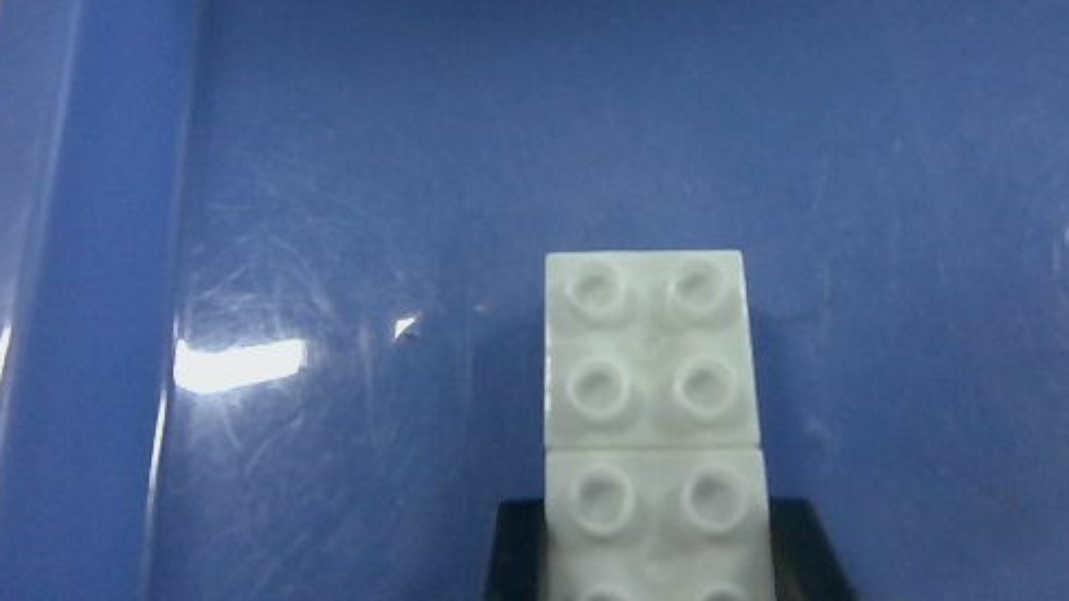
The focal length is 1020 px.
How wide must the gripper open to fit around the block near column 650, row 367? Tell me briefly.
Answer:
To fit around the block near column 650, row 367, the fingers should spread 3.2 cm.
